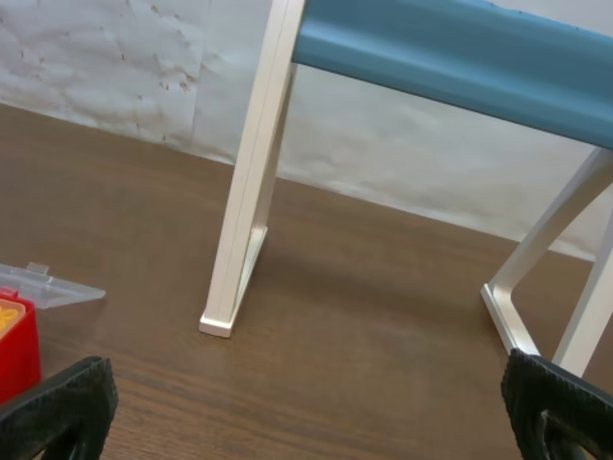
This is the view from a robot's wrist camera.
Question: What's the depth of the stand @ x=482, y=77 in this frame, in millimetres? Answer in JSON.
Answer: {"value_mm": 285}

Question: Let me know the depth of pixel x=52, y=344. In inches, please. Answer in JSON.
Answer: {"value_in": 12}

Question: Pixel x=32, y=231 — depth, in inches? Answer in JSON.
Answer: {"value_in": 16}

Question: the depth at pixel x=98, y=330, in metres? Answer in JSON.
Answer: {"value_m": 0.32}

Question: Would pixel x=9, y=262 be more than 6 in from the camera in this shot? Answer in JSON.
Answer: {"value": true}

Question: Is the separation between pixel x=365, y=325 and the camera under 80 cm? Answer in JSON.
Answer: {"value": true}

